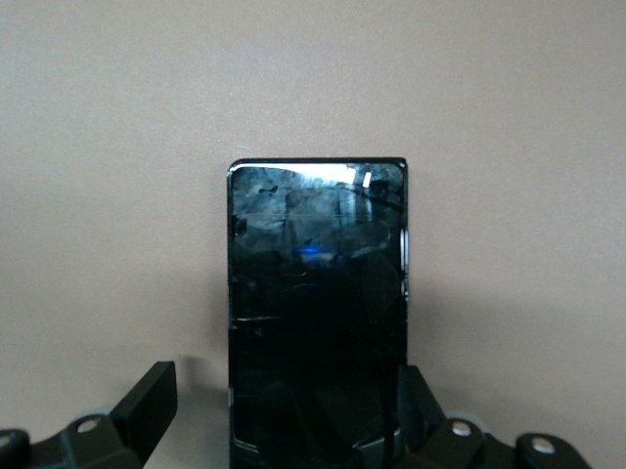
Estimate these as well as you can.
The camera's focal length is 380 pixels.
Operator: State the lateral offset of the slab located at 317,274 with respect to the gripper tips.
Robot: 0.5 in right
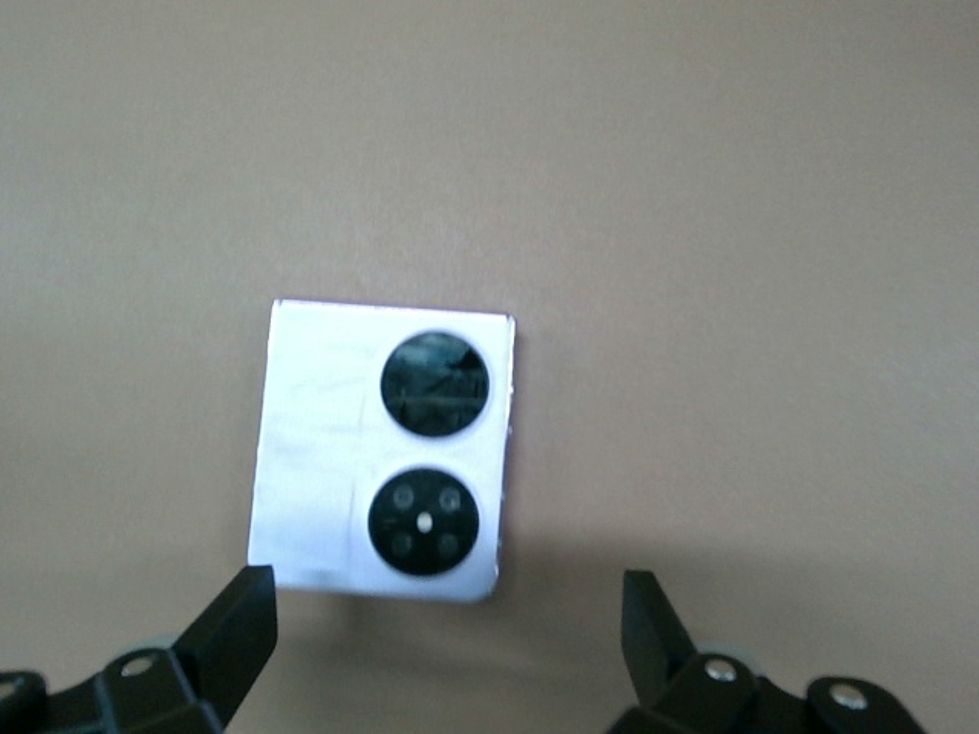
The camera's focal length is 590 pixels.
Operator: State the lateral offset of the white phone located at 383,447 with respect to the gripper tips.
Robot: 0.9 in left
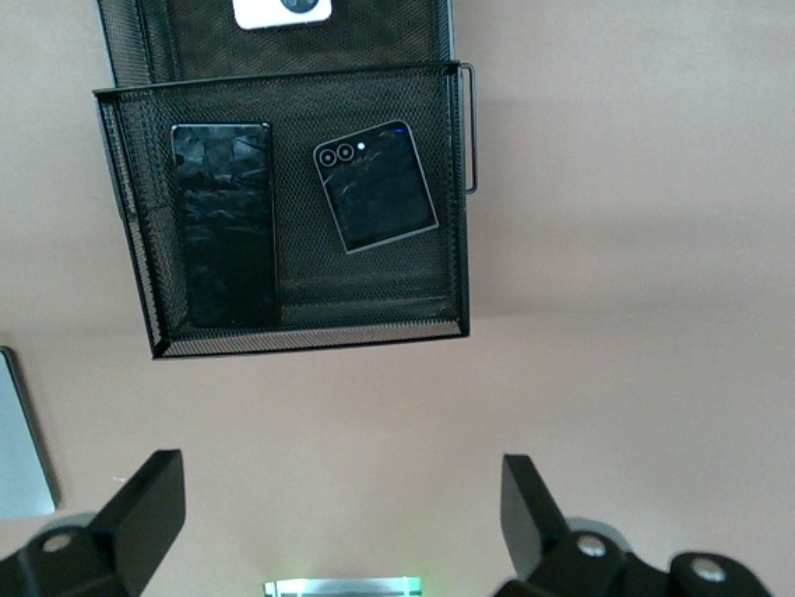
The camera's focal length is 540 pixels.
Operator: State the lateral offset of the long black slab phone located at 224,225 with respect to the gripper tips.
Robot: 4.2 in left
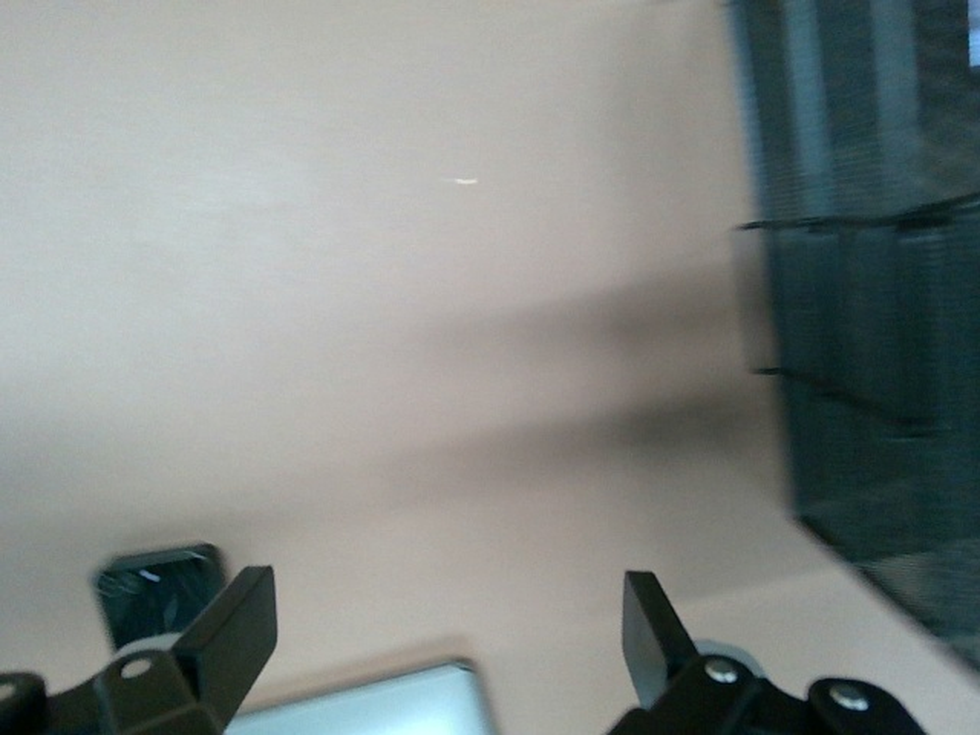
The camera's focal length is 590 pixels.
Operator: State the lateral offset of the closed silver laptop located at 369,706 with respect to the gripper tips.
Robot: 2.7 in left
